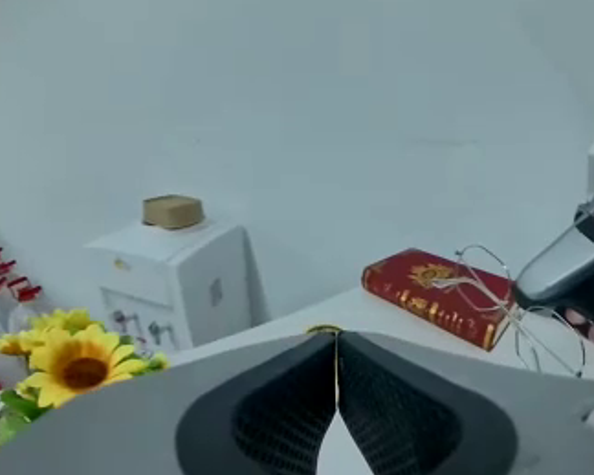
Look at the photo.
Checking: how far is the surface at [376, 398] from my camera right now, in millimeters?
84 millimeters

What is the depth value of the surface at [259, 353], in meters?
0.096 meters

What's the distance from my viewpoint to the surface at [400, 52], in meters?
0.515 meters

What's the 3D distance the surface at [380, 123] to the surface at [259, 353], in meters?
0.614 meters

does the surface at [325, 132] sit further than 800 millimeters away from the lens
No

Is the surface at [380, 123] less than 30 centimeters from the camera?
No

